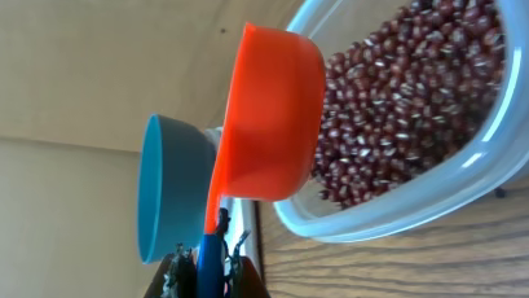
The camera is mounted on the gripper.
gripper translation to the scoop seen at (278, 80)	right 0.7 in, up 1.2 in, forward 1.9 in
axial distance tip to the blue bowl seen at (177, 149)	11.8 in
side offset from the gripper to the blue bowl	left 1.8 in
